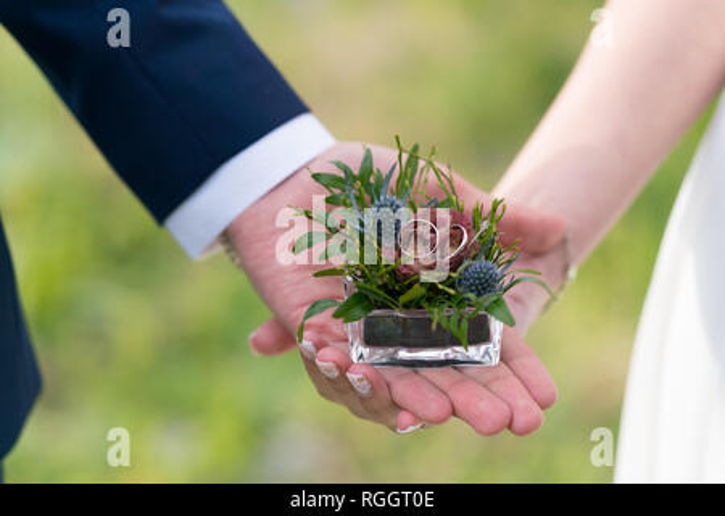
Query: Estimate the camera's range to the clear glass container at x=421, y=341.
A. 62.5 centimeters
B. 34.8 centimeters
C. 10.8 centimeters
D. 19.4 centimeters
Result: A
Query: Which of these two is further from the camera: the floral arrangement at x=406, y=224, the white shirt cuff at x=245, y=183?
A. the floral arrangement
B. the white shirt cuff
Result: B
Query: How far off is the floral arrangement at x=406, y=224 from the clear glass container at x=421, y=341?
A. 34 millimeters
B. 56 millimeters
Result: B
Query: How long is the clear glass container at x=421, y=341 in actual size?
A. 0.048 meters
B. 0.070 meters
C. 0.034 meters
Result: B
